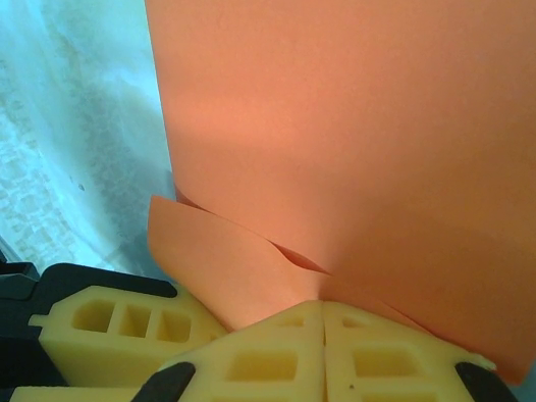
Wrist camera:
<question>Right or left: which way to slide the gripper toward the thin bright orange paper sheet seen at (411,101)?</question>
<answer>right</answer>
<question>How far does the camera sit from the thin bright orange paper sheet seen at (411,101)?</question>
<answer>2.3 in</answer>
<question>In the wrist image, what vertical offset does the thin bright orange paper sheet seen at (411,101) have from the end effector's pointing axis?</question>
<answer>up 2.2 in</answer>
